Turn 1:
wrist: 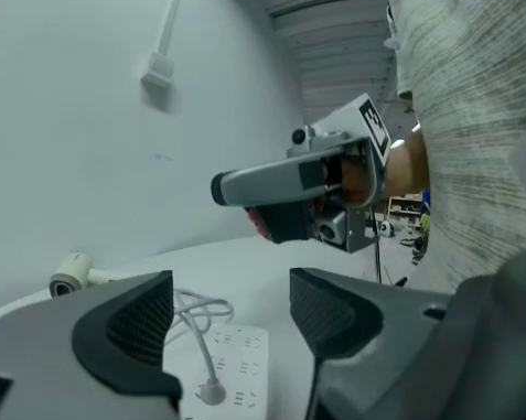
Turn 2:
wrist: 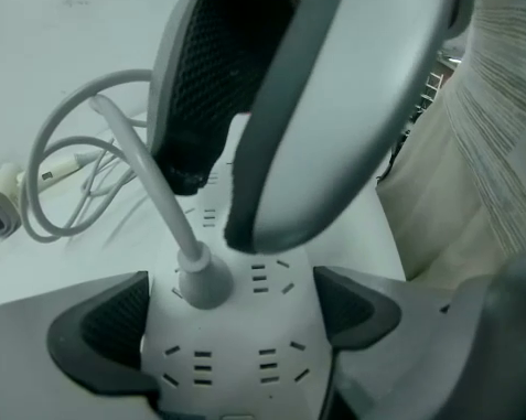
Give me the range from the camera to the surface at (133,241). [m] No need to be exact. Roughly 0.12 m from the viewpoint.
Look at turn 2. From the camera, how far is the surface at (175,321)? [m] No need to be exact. Depth: 0.06 m.
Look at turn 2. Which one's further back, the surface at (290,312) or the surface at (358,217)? Looks like the surface at (358,217).
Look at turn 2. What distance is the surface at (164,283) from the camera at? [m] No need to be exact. Approximately 0.07 m.
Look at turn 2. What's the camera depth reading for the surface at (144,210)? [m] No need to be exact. About 0.14 m.
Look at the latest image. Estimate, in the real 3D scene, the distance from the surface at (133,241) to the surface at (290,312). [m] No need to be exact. approx 0.13 m
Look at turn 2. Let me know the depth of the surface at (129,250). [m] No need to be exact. I'd estimate 0.11 m.
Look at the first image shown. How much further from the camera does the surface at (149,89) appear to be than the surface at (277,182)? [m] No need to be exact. Close to 0.23 m.
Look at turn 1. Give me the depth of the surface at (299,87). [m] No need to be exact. Roughly 1.74 m.
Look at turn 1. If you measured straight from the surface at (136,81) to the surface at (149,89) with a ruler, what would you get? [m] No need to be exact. Around 0.05 m, point to point.
